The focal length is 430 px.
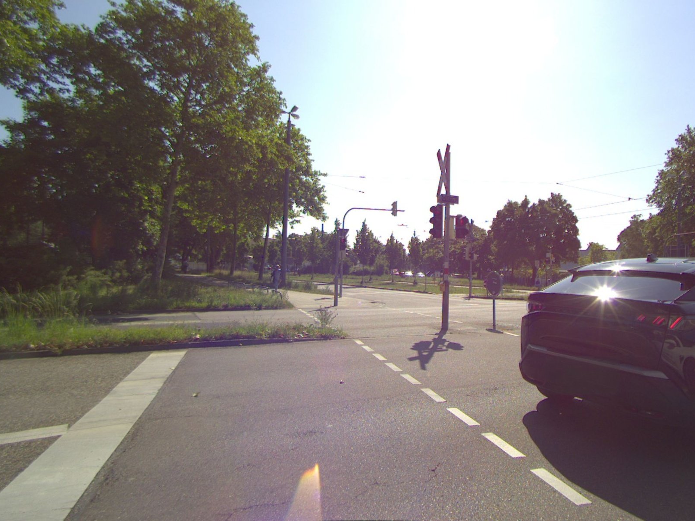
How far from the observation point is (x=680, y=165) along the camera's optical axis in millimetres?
44086

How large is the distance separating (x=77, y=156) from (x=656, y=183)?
5639 cm

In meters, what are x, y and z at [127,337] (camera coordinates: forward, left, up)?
(7.12, 3.55, -1.19)

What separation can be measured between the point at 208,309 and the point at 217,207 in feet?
67.7

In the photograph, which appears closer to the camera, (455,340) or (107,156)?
(455,340)

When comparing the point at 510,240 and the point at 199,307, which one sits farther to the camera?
the point at 510,240

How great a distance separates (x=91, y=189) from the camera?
83.9 feet

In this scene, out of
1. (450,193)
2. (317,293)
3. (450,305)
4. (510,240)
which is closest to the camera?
(450,193)

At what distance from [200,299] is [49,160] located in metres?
13.4

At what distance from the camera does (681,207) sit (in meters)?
43.6

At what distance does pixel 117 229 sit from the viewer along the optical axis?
25.4 metres

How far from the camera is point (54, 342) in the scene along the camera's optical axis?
22.1 feet

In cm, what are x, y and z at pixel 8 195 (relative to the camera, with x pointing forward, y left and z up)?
(2270, 1717, 319)

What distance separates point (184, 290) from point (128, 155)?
30.6 feet

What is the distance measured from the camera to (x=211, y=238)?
62237mm

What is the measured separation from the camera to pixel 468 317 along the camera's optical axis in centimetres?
1270

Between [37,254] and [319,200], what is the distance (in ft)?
65.2

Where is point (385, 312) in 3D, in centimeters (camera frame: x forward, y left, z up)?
(1409, -129, -165)

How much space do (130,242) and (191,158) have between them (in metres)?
14.2

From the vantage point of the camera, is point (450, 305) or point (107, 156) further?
point (107, 156)

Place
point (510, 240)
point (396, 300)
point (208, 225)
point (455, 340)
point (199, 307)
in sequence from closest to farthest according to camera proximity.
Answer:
1. point (455, 340)
2. point (199, 307)
3. point (396, 300)
4. point (208, 225)
5. point (510, 240)

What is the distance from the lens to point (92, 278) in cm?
1866

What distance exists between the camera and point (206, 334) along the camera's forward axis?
7.69m
